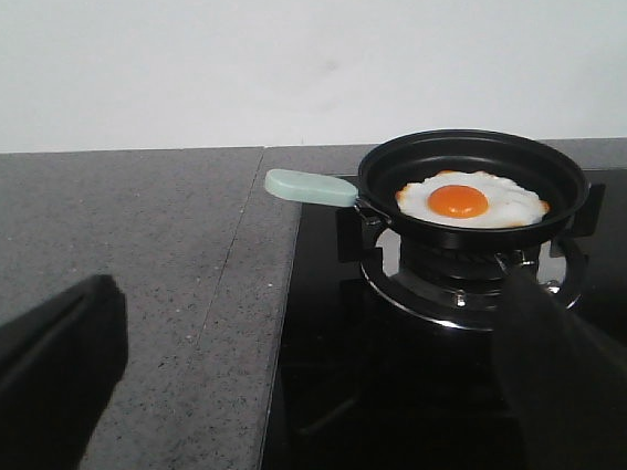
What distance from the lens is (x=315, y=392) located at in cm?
34.9

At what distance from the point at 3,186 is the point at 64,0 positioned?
0.22m

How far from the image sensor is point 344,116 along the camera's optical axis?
0.68 m

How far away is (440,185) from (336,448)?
8.21 inches

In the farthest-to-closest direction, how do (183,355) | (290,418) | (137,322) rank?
(137,322) → (183,355) → (290,418)

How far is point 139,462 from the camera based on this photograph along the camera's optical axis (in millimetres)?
318

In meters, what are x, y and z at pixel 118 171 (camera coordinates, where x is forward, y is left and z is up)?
(0.657, 0.234, 0.076)

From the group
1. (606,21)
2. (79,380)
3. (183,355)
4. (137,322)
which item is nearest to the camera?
(79,380)

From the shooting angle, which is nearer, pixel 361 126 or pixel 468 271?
pixel 468 271

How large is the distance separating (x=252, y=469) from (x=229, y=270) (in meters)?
0.19

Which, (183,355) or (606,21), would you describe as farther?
(606,21)

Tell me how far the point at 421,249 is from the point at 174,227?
9.95 inches

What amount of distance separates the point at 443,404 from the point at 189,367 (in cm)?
16.8

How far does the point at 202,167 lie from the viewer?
0.66 metres

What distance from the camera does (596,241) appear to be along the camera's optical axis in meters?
0.47

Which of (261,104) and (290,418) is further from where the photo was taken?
(261,104)

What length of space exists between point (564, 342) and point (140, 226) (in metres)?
0.51

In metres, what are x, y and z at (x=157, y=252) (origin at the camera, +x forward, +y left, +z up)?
(0.502, 0.142, -0.016)

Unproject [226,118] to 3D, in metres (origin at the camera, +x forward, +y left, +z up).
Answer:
(0.683, 0.111, 0.147)

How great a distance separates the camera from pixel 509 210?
1.249ft

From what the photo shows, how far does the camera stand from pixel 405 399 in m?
0.34

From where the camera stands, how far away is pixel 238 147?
0.70m

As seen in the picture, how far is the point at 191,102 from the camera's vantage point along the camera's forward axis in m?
0.67
